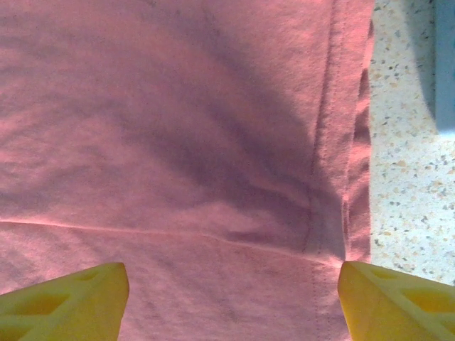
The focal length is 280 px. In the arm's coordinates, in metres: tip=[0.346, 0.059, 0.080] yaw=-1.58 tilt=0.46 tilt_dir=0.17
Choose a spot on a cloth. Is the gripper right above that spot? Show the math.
Cloth: pixel (185, 138)
Where the gripper would land: (242, 232)
Error right in the picture ~ -0.033 m
Error up in the picture ~ 0.055 m
Picture right, in the arm's axes = (cos(yaw), sin(yaw)) = (cos(-1.58), sin(-1.58)) = (-0.009, -1.000)
Picture up, in the arm's axes = (-sin(yaw), cos(yaw)) = (1.000, -0.009)
Move = error right * picture right + error up * picture up = -0.033 * (-0.009, -1.000) + 0.055 * (1.000, -0.009) = (0.055, 0.033) m
Goal = tip + move = (0.346, 0.059) + (0.055, 0.033) = (0.401, 0.092) m
Length of the move = sqrt(0.055**2 + 0.033**2) = 0.064 m
Lined up (within 0.02 m)? 0.064 >= 0.02, so no
